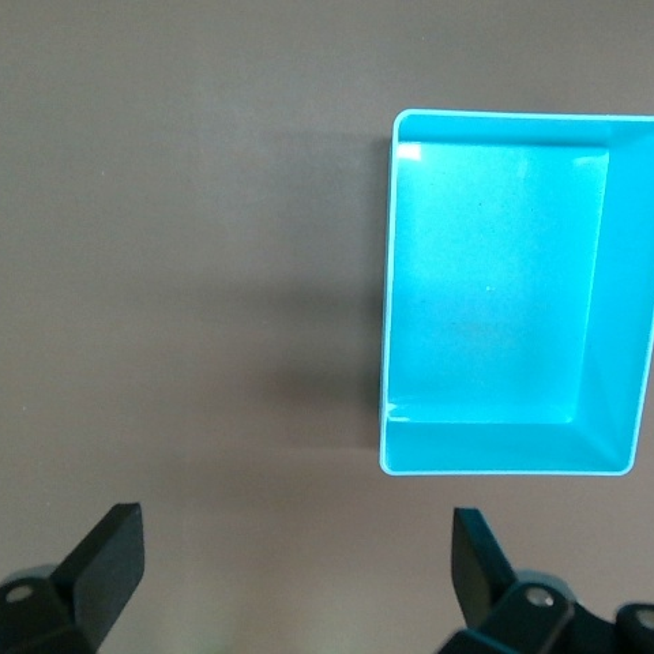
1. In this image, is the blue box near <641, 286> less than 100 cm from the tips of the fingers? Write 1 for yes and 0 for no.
1
